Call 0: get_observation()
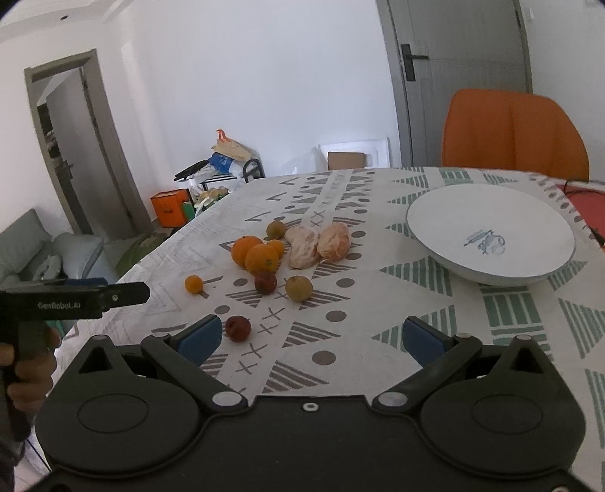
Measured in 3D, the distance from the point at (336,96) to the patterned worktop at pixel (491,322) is 1.69 m.
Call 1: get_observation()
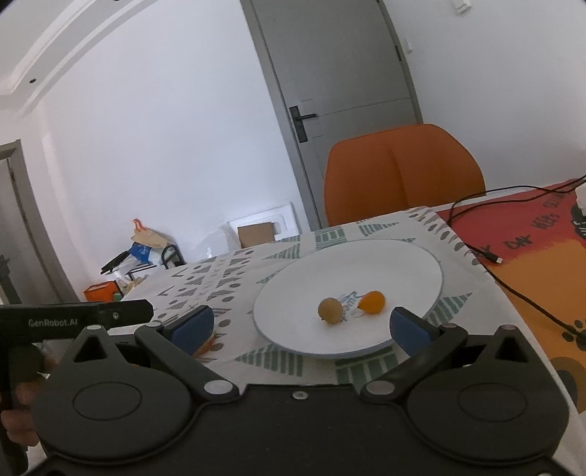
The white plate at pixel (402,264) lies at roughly 0.31 m from the camera.
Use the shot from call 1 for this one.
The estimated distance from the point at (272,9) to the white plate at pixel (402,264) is 1.83 m.
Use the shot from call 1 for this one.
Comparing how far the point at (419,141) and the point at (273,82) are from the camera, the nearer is the point at (419,141).
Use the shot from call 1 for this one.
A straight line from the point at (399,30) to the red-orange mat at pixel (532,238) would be 1.60 m long.
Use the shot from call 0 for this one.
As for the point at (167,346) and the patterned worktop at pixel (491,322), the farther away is the patterned worktop at pixel (491,322).
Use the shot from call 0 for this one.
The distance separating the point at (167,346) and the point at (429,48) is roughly 1.76 m.
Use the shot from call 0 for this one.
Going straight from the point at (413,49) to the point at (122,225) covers 3.05 m.
